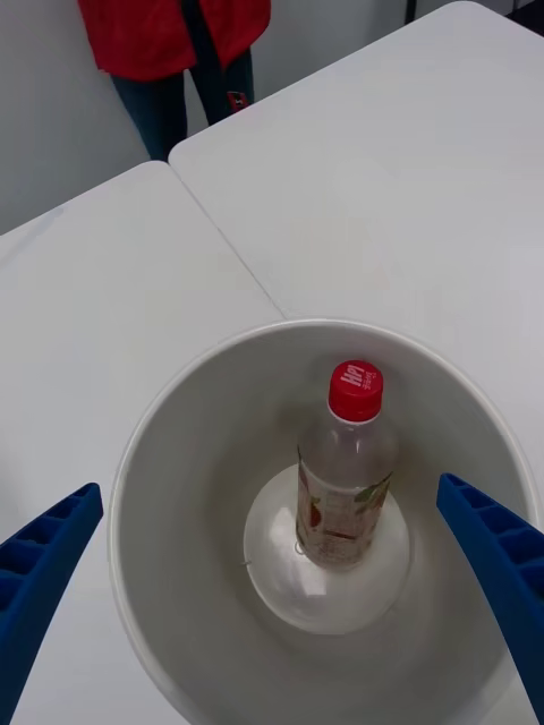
- How far away does the plastic bottle at column 345, row 476 sit from the point where this was shot (centimetres)? No need to be exact.
- Maybe 26 cm.
- Need the closer of the spot at column 124, row 124 and the gray bin at column 147, row 453 to the camera.
- It looks like the gray bin at column 147, row 453 is nearer.
- Report the point-to-point distance between the plastic bottle at column 345, row 476 and the gray bin at column 147, row 453. Answer in centimetres. No need to be exact.
- That's roughly 11 cm.
- In three-dimensional space, how far apart are the spot at column 419, row 180 and the spot at column 23, row 296 (centimetres)? No need to be exact.
- The distance is about 56 cm.
